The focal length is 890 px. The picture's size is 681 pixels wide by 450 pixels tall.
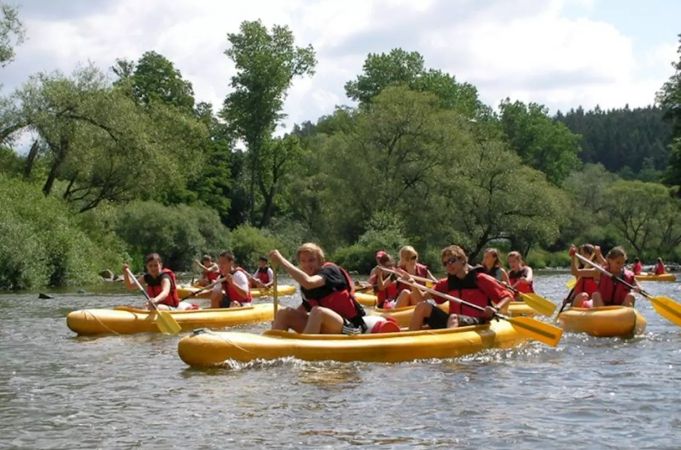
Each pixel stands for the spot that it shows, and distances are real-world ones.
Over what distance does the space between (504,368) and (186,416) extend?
3.32 meters

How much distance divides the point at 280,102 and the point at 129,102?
1693cm

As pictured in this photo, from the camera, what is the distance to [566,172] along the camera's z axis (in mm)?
57656

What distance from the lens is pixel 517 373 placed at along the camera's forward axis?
8.15 metres

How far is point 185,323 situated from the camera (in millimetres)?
11719

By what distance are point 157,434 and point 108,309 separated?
19.3 ft

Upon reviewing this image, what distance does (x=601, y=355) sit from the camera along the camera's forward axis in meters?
9.20

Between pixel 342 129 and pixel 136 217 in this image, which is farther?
pixel 342 129

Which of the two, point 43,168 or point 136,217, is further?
point 136,217

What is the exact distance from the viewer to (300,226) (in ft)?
139

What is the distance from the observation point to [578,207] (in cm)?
5491

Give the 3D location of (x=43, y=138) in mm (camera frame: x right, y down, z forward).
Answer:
(-8411, -2463, 25234)

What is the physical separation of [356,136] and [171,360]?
2847 centimetres

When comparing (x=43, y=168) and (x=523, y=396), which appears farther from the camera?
(x=43, y=168)

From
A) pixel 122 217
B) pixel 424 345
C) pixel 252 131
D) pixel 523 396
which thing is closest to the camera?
pixel 523 396

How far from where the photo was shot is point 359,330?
8.84 metres

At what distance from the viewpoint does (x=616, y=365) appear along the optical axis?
8.55 m

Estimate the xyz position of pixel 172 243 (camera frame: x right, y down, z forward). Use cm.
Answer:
(-654, 71, 3466)

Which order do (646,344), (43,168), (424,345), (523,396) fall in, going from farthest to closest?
(43,168) > (646,344) > (424,345) > (523,396)

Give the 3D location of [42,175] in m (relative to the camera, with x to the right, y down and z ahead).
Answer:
(-9.51, -1.59, 28.39)

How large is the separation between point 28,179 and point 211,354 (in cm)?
2052

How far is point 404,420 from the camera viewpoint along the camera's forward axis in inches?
245

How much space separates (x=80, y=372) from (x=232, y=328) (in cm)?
411
